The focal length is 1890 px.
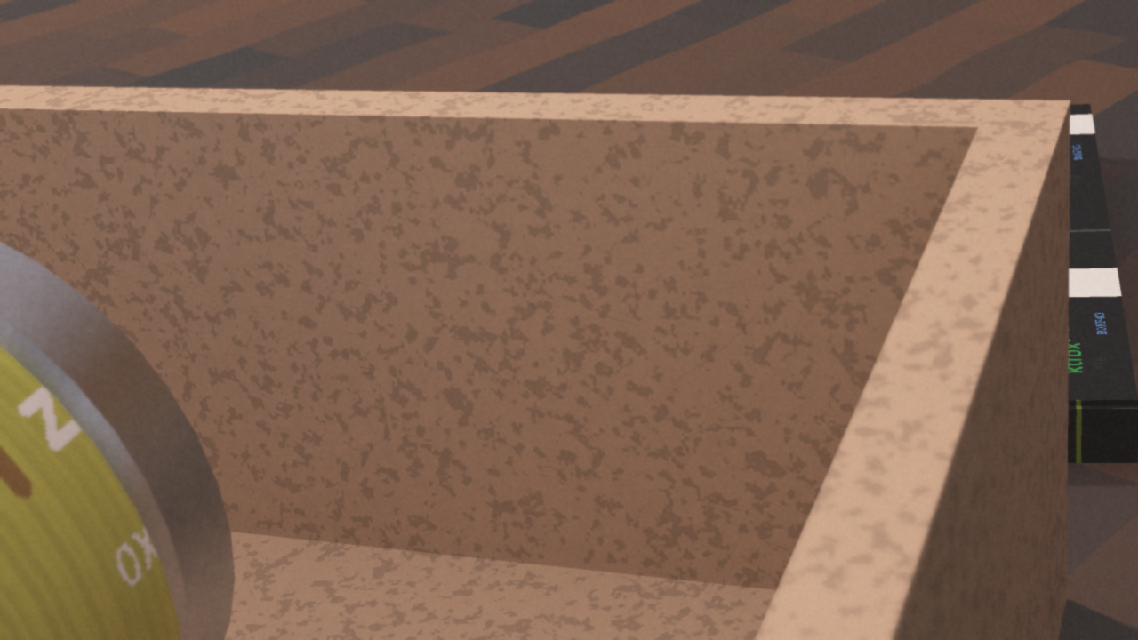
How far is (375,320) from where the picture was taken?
0.907 ft

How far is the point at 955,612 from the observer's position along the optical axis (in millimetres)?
169

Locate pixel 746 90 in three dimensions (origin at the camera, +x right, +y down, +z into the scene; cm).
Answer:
(4.5, -5.8, 48.0)

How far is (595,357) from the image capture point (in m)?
0.266

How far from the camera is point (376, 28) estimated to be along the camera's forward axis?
22.28 inches

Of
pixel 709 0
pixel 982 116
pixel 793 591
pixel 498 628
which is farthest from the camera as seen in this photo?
pixel 709 0

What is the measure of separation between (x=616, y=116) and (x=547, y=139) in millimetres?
10

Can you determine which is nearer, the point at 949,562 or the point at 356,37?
the point at 949,562

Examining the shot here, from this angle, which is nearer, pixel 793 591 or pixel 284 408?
pixel 793 591

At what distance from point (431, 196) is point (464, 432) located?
1.49 inches

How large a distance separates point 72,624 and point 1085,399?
0.560 feet

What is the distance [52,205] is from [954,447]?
169 mm

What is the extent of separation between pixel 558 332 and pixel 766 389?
3.1 cm

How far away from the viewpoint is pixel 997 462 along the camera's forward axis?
0.627ft

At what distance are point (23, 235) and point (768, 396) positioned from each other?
11.9cm

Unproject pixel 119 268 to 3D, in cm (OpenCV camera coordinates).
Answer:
(-6.9, -0.8, 28.9)

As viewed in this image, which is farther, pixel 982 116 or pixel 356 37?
pixel 356 37

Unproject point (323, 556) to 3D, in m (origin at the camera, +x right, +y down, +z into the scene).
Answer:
(-0.038, 0.037, 0.296)

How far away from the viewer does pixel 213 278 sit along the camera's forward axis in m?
0.283

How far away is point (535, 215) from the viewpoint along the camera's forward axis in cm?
25.9

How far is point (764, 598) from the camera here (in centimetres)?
27.2

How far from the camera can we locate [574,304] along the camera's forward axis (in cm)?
26.4

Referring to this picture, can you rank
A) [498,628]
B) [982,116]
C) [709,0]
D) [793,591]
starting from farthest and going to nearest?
[709,0], [498,628], [982,116], [793,591]
